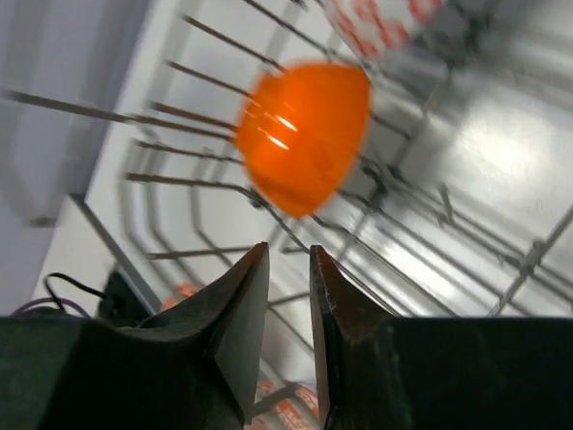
farther from viewpoint the point at (209, 76) vs the point at (221, 290):
the point at (209, 76)
the point at (139, 66) or the point at (487, 229) in front:
the point at (487, 229)
the point at (475, 182) depth:
26.1 cm
est. distance the point at (221, 290) to the point at (209, 76):
40.5 cm
the point at (2, 301) z-depth:
69.1 cm
the point at (133, 187) camera distance:
54.5 cm
straight-line distance the point at (133, 187) to the point at (487, 229):
46.1 cm
